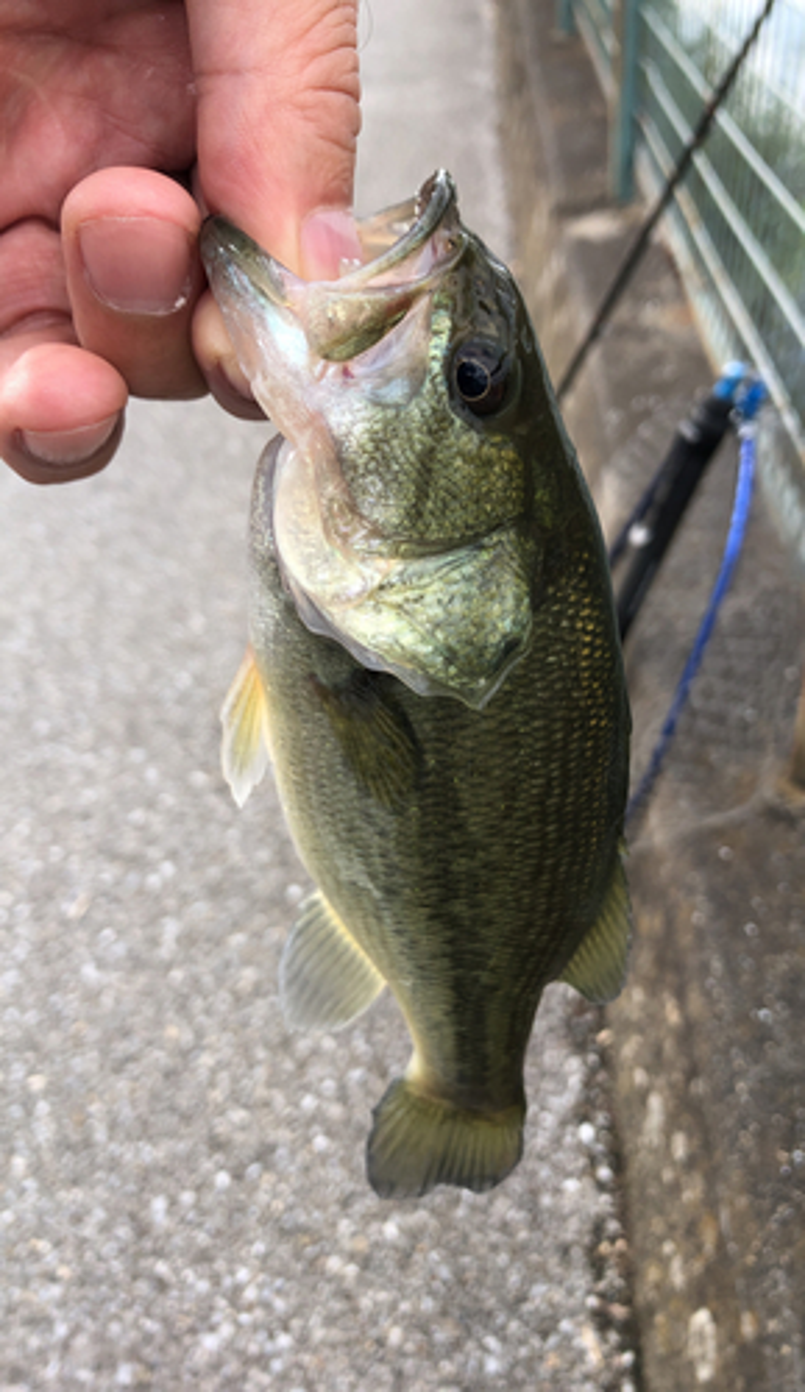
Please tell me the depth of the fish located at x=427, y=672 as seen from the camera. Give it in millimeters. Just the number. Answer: 268
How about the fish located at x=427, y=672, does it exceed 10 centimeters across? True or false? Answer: false
